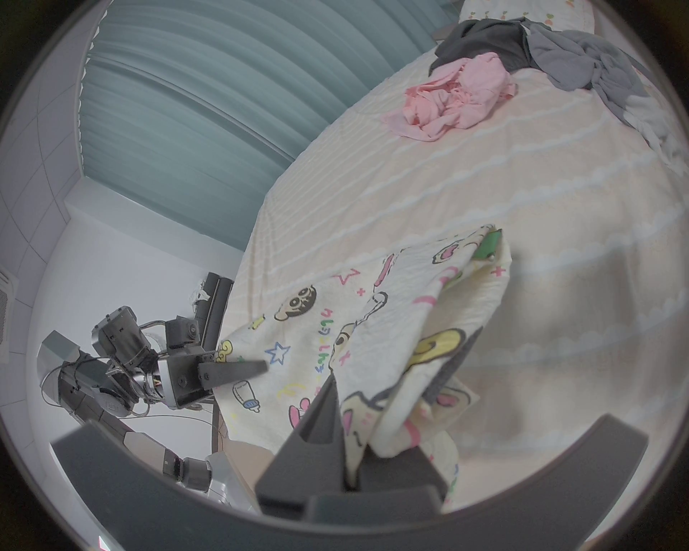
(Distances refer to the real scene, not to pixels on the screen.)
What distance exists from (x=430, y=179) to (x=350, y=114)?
0.80m

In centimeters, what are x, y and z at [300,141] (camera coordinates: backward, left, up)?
(-120.7, 32.7, 102.7)

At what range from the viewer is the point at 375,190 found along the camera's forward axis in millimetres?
348

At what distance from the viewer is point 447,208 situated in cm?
21.6

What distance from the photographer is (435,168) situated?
0.25 m

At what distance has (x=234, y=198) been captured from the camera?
1646 millimetres

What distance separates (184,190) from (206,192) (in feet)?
0.92

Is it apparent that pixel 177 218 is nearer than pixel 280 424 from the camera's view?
No

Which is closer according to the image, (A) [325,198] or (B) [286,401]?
(B) [286,401]

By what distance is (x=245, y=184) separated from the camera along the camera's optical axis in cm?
151.7

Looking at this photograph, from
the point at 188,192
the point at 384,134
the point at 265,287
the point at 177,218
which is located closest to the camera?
the point at 384,134

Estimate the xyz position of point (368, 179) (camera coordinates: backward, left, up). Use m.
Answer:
(-0.383, -0.054, 0.214)

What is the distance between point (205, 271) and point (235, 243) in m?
0.55

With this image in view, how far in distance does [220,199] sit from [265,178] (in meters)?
0.61

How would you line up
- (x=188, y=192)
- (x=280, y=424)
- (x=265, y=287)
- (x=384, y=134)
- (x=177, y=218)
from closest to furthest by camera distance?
(x=280, y=424) < (x=384, y=134) < (x=265, y=287) < (x=188, y=192) < (x=177, y=218)

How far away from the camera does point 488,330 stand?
14.3 cm

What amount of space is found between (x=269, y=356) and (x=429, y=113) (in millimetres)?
460

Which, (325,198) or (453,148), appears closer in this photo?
(453,148)

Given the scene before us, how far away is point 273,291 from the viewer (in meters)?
0.53

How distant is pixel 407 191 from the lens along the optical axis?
28.3 cm

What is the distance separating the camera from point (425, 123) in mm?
281

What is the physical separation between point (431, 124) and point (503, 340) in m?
0.37

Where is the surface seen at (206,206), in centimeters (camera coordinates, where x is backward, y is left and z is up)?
(-168.5, 151.9, 76.9)
